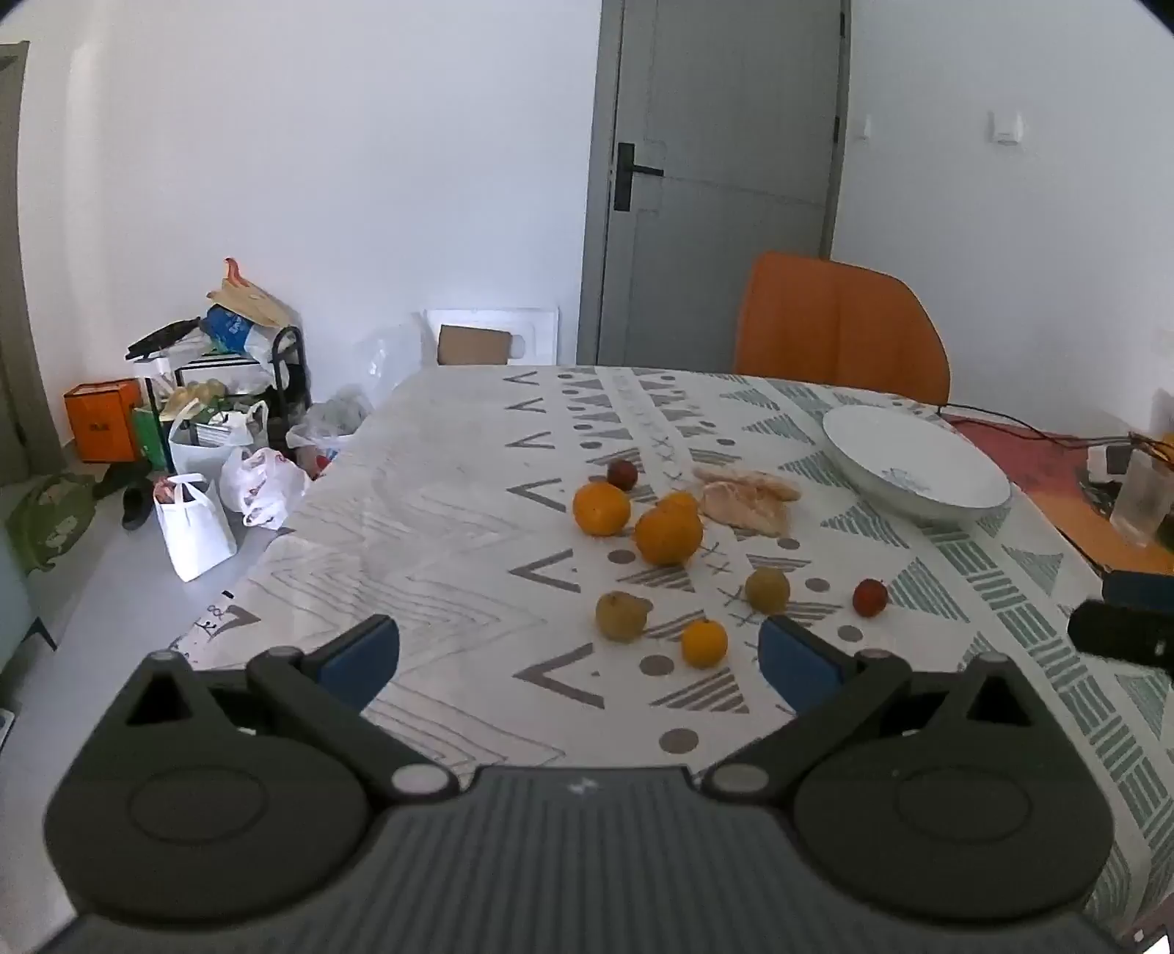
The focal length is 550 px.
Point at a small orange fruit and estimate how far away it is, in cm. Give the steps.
Position in the image: (601, 508)
Edge pixels: (572, 508), (630, 508)
Size in pixels = 630 - 572 = 58 px
Actual size ≈ 3.9 cm
Depth = focal length × actual size / size in pixels = 550 × 3.9 / 58 = 37.0 cm
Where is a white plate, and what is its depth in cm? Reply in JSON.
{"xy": [923, 468], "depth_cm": 48.8}
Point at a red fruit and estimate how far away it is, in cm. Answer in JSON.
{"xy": [870, 597], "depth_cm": 31.0}
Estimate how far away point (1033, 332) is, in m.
0.855
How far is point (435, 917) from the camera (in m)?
0.037
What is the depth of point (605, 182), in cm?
157.7
